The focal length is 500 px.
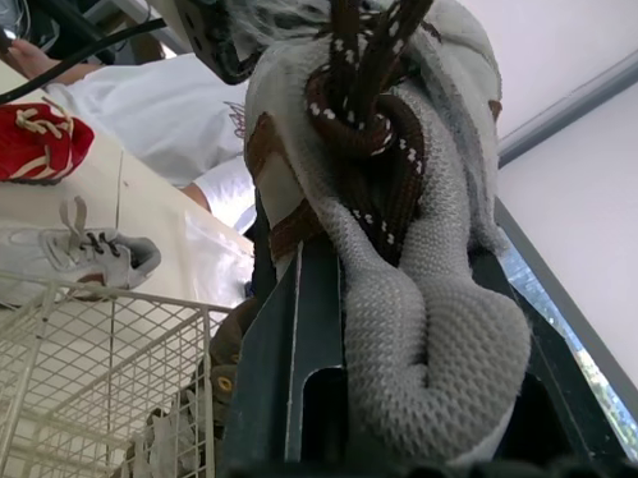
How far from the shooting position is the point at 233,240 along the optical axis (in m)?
0.777

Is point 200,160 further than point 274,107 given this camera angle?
Yes

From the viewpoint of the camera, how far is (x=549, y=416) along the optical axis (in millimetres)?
60

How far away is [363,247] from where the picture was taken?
0.072 meters

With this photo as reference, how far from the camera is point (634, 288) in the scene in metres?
0.835

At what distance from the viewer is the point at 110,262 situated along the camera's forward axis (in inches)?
17.29

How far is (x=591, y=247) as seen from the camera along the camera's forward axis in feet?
2.887

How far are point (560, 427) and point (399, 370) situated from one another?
0.021 metres

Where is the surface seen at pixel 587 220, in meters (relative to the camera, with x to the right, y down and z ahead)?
(0.490, -0.033, 0.892)

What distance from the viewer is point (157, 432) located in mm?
269

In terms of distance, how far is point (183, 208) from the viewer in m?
0.711

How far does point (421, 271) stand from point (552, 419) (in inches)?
0.96

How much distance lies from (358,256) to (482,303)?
1.9cm

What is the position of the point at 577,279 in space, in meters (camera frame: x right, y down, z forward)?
(0.464, 0.073, 0.878)

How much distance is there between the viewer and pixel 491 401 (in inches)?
2.21

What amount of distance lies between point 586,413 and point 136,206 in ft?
2.040

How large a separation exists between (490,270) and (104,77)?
1.012 metres

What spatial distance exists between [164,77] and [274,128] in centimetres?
96.2

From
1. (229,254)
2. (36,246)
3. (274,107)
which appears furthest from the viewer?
(229,254)

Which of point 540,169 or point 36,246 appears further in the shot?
point 540,169

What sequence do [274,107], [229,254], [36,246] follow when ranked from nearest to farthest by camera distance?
[274,107]
[36,246]
[229,254]

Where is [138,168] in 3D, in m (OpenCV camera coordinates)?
(-0.243, -0.095, 0.683)

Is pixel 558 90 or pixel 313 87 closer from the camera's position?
pixel 313 87
